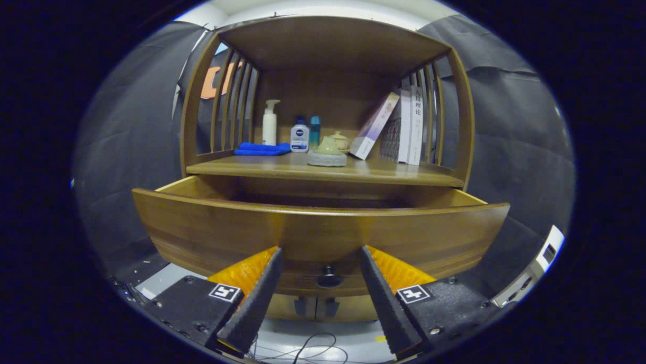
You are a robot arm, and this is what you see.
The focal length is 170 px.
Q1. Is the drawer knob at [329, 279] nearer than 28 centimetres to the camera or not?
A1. Yes

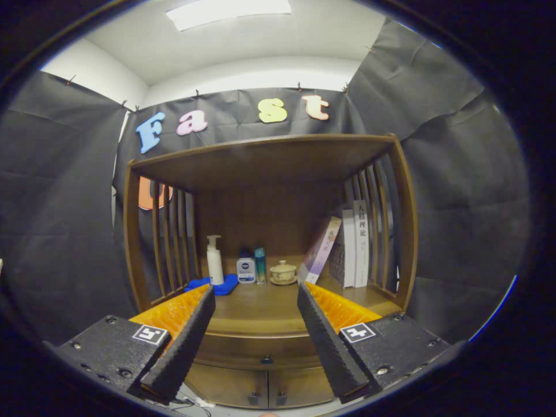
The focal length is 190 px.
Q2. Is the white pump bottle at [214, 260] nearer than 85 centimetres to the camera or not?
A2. Yes

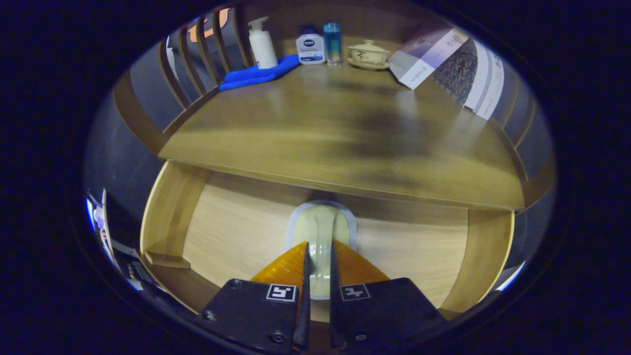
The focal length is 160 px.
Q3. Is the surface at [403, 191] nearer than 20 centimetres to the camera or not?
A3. Yes

